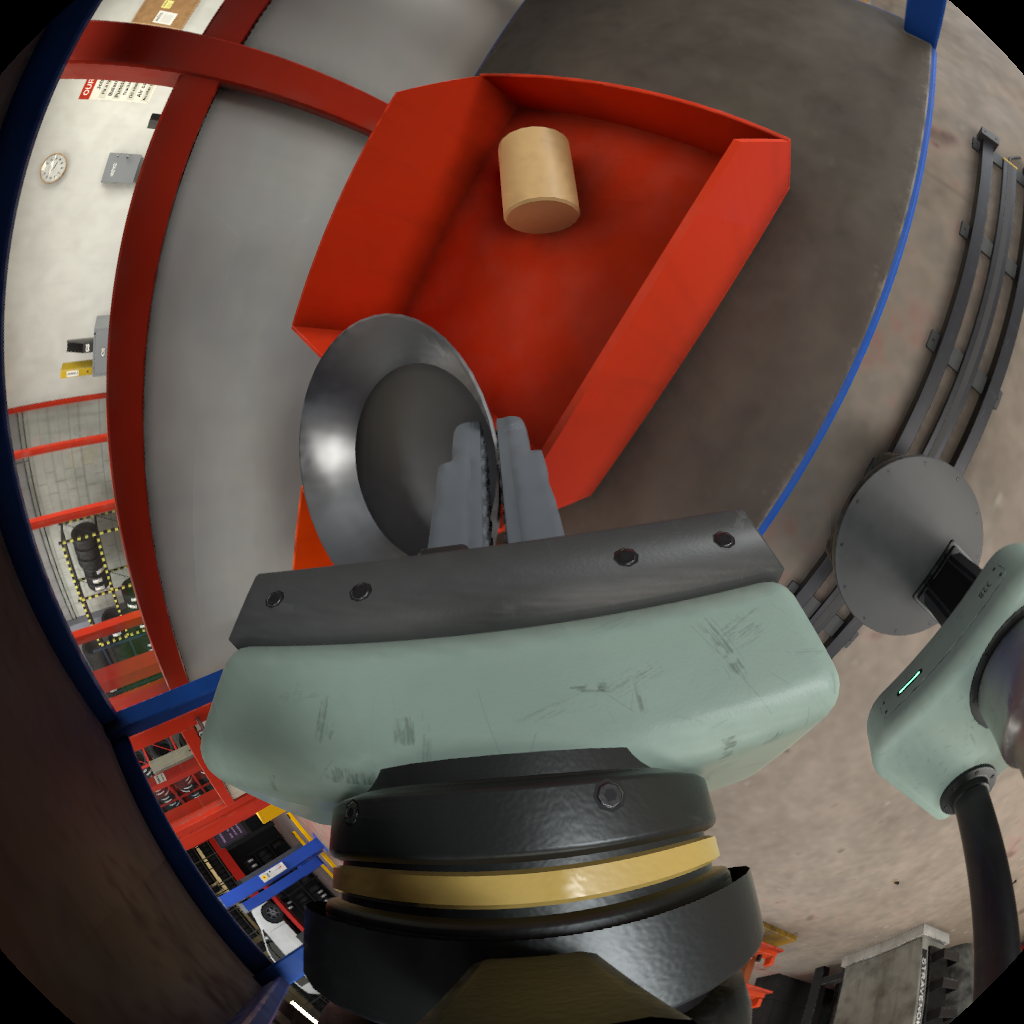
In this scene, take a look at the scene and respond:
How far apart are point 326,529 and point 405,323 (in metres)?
0.134

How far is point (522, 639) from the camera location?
0.061 meters

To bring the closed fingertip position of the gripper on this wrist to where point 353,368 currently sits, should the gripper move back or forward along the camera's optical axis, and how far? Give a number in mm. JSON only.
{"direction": "forward", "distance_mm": 39}

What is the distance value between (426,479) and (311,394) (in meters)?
0.087

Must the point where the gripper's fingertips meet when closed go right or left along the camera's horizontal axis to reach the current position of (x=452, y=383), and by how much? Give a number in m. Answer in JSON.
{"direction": "left", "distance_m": 0.020}

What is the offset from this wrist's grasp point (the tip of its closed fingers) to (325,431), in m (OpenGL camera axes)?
(-0.104, 0.020, -0.062)

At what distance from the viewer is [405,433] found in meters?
0.207

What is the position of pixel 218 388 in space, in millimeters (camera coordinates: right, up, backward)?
(-383, 161, -416)

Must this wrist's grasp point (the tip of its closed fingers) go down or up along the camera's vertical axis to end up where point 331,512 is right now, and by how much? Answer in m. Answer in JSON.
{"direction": "down", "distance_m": 0.029}

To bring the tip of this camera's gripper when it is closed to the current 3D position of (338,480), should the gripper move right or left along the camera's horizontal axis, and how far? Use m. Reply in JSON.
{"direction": "left", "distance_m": 0.099}

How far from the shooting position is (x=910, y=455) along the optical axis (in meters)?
0.557

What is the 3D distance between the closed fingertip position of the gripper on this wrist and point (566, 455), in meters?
0.064

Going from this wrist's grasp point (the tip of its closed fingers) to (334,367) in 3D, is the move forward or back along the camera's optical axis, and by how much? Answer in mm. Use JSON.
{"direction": "forward", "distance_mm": 37}

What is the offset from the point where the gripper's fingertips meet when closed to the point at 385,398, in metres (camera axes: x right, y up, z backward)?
(-0.061, 0.034, -0.049)

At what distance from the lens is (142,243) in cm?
22.2

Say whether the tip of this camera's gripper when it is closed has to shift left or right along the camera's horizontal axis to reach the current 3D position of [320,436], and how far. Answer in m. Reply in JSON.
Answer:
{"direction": "left", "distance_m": 0.107}

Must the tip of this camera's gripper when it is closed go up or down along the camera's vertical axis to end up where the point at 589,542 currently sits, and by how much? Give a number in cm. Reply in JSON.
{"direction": "down", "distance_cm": 3.4}

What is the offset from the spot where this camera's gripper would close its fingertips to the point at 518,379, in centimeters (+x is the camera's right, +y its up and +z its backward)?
(1.4, 8.5, -17.3)

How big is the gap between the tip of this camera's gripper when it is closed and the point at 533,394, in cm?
18.4
